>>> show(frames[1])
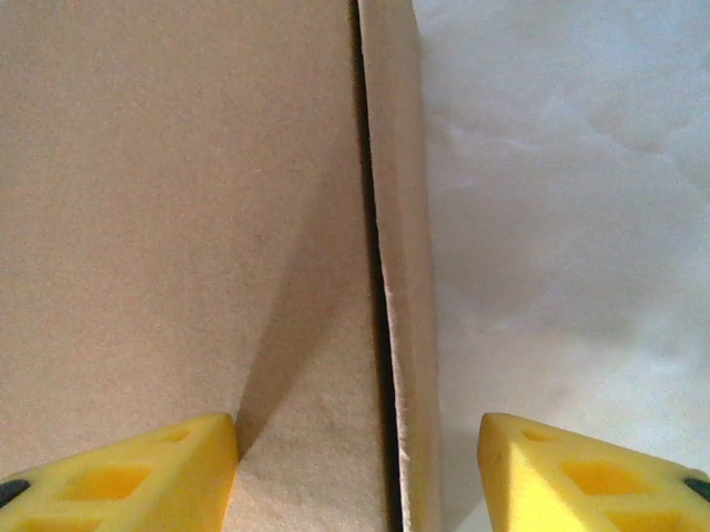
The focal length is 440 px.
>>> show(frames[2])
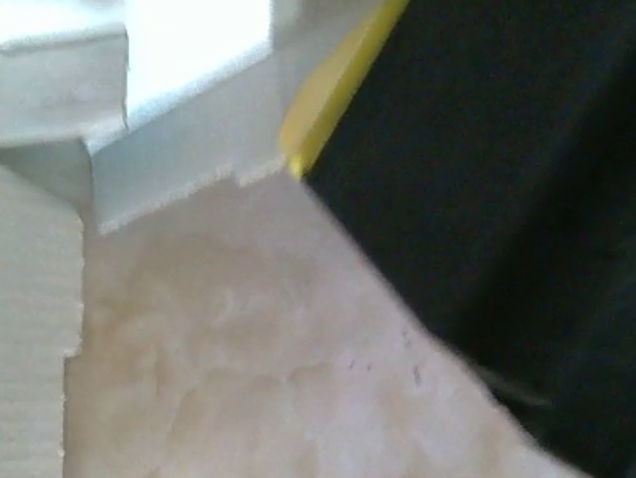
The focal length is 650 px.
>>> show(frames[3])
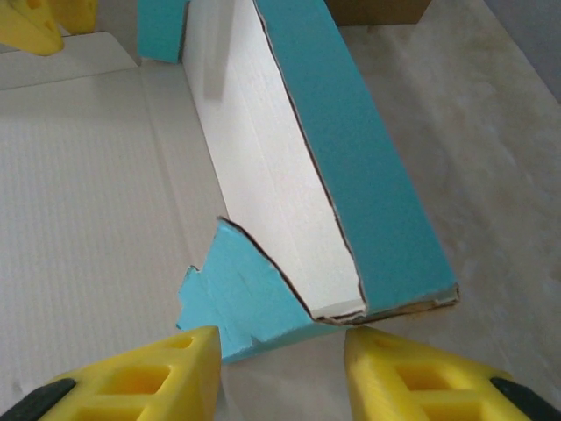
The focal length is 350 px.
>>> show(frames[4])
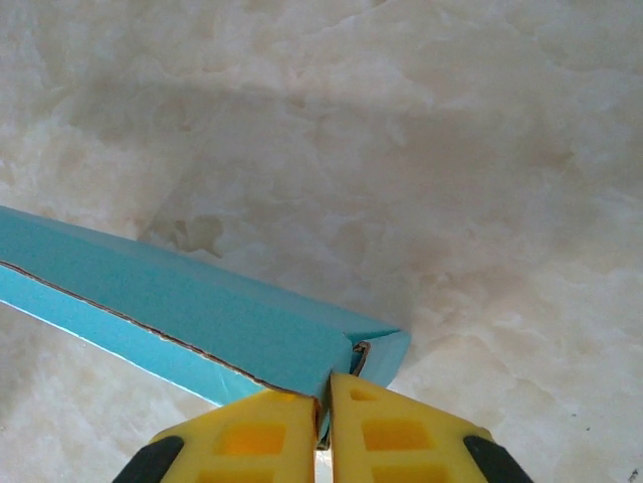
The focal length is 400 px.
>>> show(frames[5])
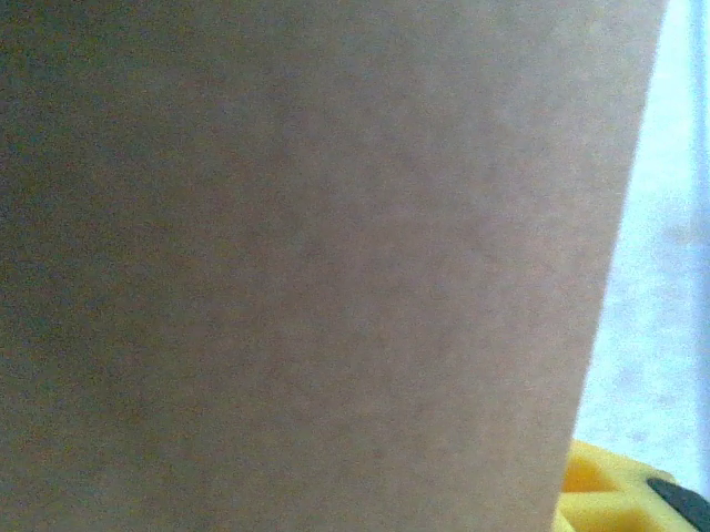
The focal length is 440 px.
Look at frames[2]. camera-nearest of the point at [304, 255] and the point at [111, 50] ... the point at [111, 50]
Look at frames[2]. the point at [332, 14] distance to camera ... 14.4 cm
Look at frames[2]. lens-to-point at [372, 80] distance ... 10.2 cm
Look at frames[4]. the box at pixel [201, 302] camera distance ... 10.8 cm
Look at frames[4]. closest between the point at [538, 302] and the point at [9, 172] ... the point at [538, 302]
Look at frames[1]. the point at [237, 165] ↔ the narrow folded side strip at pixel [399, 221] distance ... 3.4 cm
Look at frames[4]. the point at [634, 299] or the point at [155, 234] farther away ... the point at [155, 234]
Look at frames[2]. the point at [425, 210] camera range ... 8.7 cm
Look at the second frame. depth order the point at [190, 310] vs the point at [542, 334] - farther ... the point at [190, 310]
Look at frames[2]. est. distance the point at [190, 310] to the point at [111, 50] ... 6.9 cm
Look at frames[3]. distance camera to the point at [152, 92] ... 22.3 cm
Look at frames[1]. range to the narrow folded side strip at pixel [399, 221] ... 7.9 cm
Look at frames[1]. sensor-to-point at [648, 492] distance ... 6.2 cm
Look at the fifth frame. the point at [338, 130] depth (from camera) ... 2.5 cm
